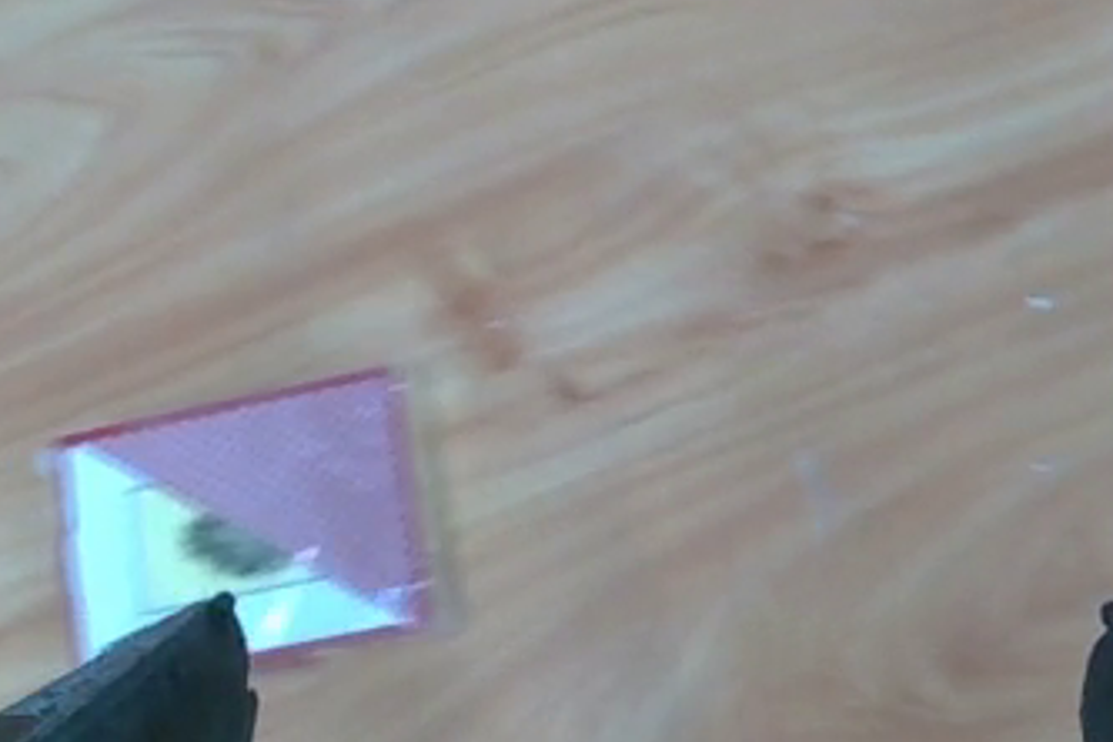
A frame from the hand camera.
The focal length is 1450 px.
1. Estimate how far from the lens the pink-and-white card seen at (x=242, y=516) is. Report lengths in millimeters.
roughly 346 mm
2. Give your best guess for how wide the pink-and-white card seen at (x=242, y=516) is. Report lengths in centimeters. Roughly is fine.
roughly 6 cm
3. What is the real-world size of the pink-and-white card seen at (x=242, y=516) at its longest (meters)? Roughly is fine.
roughly 0.09 m
